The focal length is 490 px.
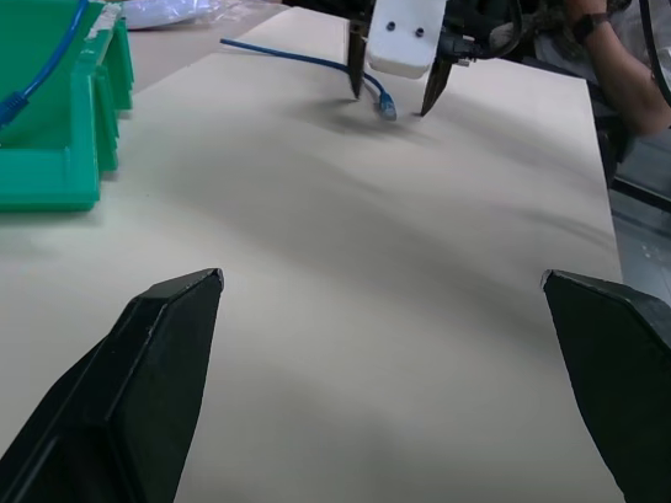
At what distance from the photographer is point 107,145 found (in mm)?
276

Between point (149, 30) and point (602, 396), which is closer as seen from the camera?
point (602, 396)

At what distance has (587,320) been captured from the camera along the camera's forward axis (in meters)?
0.086

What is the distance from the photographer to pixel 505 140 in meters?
0.414

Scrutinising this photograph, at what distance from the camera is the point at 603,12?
2.985 feet

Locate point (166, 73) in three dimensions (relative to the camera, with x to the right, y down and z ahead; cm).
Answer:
(-14.6, -15.5, 42.5)

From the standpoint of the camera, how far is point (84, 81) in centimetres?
24.6

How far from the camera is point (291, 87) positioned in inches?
16.98

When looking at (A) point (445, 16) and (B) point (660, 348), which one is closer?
(B) point (660, 348)

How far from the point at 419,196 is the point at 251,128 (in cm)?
13.4

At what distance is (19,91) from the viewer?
31.0cm

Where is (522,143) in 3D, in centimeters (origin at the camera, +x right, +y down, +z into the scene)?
(16.1, -9.4, 41.7)

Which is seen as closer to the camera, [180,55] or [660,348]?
[660,348]

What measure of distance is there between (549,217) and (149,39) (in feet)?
1.326

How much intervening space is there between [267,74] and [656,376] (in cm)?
43.8

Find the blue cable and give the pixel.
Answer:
(309,58)

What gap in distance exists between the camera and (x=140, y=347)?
0.068 meters

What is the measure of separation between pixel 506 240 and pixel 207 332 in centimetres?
25.3
